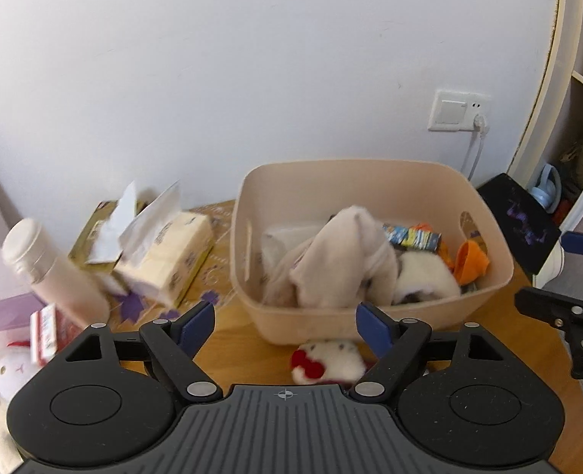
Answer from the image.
(1) In terms of distance from the camera, does the spot at (279, 157) exceed the spot at (113, 364)? (yes/no)
Solution: Yes.
(2) The spot at (237, 326) is how far from the camera, in cm?
Solution: 33.5
(3) Which one is more in the foreground, the spot at (449, 210) or the spot at (66, 285)?
Solution: spot at (66, 285)
(4) The spot at (230, 100) is how far from the camera, in cm?
Solution: 35.7
(5) how far away is the spot at (136, 117) from the camera in this shot
Give it in cm.
Solution: 32.7
